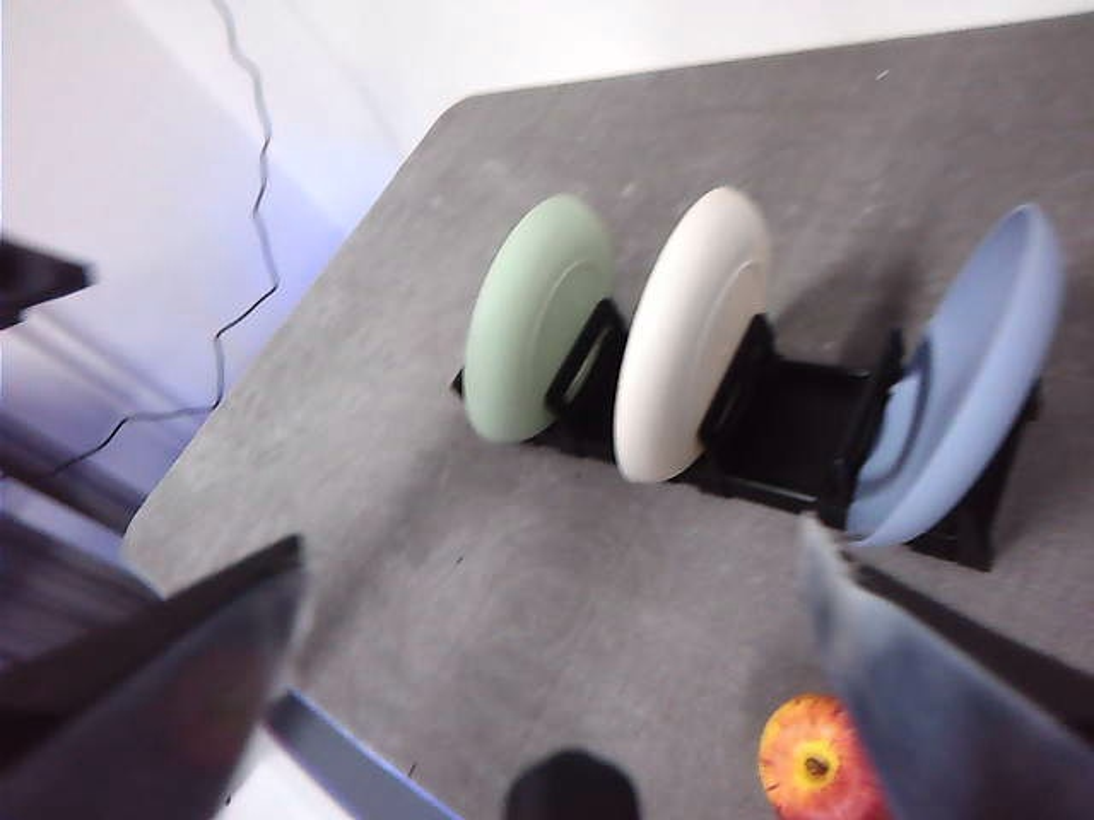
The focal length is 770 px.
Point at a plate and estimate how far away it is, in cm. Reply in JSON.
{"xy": [705, 291], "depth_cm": 42.9}
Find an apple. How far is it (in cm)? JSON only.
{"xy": [817, 776], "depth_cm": 5.4}
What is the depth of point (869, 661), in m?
0.098
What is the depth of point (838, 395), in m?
0.551
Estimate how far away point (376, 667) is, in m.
0.611
